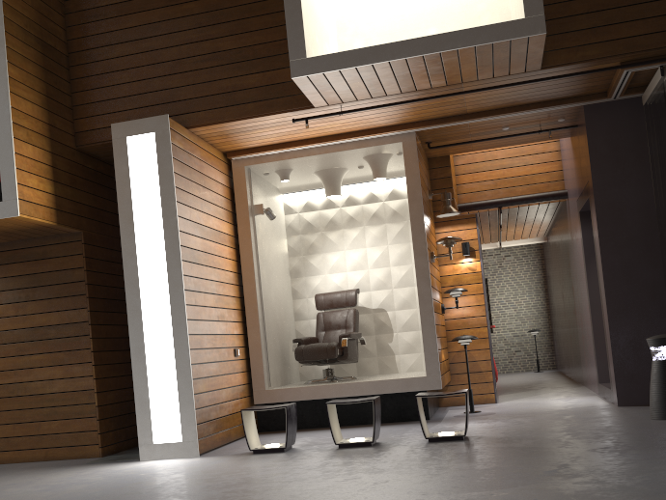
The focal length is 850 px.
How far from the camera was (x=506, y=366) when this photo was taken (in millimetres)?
17981

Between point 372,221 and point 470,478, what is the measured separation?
602 cm

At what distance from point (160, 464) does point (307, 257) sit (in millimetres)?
4366

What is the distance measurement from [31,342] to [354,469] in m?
4.09

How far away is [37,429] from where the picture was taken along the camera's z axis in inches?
324

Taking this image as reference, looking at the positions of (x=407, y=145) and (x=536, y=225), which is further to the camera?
(x=536, y=225)

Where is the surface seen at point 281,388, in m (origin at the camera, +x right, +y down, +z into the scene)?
(-0.56, 1.49, 9.13)

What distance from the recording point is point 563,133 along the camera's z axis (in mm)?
10218

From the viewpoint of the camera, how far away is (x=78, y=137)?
843cm

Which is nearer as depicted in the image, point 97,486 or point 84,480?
point 97,486

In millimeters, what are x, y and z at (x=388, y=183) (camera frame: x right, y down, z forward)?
(683, -815, 10784)

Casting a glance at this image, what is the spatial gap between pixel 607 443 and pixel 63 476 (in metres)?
4.25

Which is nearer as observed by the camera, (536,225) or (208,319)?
(208,319)

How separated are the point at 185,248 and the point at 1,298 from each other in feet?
7.13

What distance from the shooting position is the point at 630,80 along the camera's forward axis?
8077 millimetres

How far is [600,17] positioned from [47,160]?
16.5ft

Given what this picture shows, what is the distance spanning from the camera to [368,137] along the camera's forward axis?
9.06 m

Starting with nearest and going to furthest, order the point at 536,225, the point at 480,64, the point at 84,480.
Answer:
the point at 84,480 < the point at 480,64 < the point at 536,225

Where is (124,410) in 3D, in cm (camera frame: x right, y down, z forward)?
(-217, 167, 869)

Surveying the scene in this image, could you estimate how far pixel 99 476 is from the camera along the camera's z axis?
6.62m

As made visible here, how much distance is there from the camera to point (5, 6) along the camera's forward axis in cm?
746

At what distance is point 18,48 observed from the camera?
7.59 m

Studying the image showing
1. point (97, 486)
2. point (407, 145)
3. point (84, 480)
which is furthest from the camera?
point (407, 145)
